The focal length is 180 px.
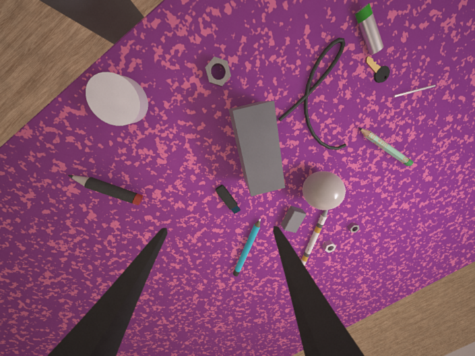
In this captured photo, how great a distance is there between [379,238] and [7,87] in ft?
4.907

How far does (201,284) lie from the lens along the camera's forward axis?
0.347 meters

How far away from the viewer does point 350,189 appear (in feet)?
0.998

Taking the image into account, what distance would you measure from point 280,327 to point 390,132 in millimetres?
478

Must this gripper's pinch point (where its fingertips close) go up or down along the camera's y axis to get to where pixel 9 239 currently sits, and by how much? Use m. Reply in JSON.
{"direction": "down", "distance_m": 0.055}

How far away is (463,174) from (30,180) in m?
0.682

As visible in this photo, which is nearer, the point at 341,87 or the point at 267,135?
the point at 267,135

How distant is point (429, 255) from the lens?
401 millimetres

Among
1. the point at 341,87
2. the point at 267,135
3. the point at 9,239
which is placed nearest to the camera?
the point at 267,135

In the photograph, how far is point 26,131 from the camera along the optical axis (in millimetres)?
214

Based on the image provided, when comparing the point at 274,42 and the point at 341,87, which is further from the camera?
the point at 341,87

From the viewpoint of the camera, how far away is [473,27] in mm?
231

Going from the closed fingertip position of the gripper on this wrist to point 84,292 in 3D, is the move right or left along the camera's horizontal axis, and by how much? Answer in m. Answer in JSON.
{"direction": "left", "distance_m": 0.259}

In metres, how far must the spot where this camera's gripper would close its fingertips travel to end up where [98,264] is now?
0.302

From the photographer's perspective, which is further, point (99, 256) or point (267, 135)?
point (99, 256)

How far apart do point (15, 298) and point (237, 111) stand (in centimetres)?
48.1

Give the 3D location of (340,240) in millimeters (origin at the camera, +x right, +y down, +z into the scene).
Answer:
(200, 122, 349)

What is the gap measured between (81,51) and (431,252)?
4.572 feet

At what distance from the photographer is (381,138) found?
0.275m

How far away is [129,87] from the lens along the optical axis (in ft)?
0.612

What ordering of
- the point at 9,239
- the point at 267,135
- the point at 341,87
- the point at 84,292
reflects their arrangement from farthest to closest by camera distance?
the point at 84,292, the point at 9,239, the point at 341,87, the point at 267,135

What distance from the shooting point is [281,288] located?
381 millimetres

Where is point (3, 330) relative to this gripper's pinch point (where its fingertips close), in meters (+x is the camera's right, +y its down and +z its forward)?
(-0.416, 0.244, 0.205)

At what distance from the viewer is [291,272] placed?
0.089 metres

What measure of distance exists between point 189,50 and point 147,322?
49.0 cm

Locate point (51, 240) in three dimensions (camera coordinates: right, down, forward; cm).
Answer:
(-28.1, 9.4, 27.2)

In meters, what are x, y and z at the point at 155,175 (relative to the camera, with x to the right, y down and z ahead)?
(-0.116, -0.004, 0.253)
